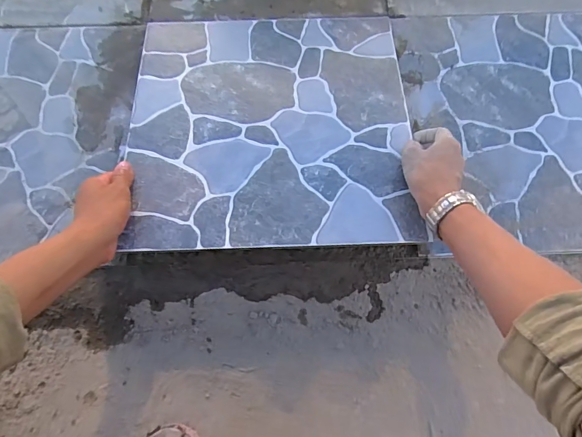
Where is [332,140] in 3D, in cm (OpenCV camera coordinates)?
(5.8, -11.0, 53.9)

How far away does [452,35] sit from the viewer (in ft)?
2.057

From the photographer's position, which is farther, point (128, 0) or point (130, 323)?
point (128, 0)

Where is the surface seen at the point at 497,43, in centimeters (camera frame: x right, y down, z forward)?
(33.3, -28.3, 61.9)

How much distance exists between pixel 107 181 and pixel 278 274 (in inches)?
9.88

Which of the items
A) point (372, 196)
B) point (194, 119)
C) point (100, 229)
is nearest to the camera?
point (100, 229)

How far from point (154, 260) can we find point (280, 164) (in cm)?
22.1

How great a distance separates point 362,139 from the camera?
540 mm

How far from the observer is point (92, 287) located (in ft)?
1.756

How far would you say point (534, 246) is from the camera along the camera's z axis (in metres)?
0.538

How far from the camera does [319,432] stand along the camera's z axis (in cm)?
50.2

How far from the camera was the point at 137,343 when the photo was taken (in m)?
0.531

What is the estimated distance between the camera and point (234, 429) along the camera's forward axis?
505 mm

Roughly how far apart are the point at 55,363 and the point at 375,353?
44.2 cm

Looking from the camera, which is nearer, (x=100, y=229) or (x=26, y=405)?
(x=100, y=229)

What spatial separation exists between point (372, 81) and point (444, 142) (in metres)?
0.173

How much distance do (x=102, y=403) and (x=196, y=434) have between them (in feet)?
0.452

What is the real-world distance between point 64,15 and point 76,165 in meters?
0.281

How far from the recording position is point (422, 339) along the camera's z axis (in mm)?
533

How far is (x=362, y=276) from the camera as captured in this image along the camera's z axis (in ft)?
1.761

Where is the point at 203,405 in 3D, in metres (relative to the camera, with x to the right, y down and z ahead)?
(-0.116, 0.250, 0.513)

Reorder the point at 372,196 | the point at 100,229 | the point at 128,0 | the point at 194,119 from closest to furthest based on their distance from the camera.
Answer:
the point at 100,229, the point at 372,196, the point at 194,119, the point at 128,0
